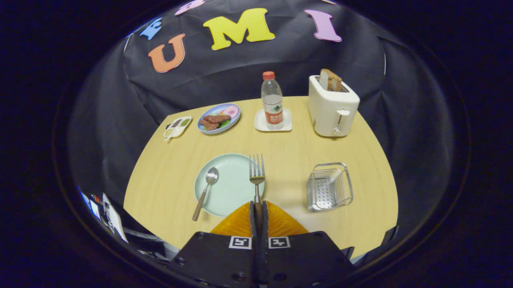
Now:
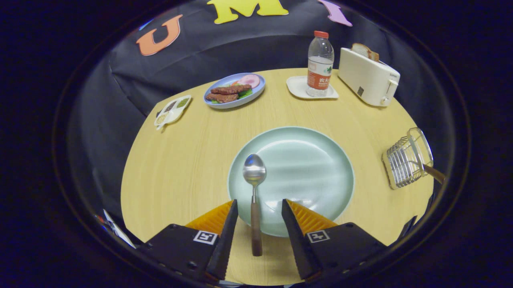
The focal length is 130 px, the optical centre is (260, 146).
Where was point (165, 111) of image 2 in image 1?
[172, 126]
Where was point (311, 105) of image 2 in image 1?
[266, 136]
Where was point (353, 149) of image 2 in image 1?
[281, 173]
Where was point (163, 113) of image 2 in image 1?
[170, 127]
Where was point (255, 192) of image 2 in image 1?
[208, 188]
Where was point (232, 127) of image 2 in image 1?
[209, 148]
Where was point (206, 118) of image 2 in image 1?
[197, 138]
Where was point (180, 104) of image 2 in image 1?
[183, 123]
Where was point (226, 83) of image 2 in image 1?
[215, 111]
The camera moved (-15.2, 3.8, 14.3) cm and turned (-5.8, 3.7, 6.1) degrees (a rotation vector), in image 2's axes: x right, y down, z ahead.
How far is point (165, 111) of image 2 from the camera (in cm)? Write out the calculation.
In image 1: (172, 126)
Lens distortion: too large to triangulate
Estimated depth ~ 41.1 cm
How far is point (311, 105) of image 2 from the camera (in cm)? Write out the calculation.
In image 1: (266, 136)
Lens distortion: too large to triangulate
Estimated depth ~ 30.8 cm
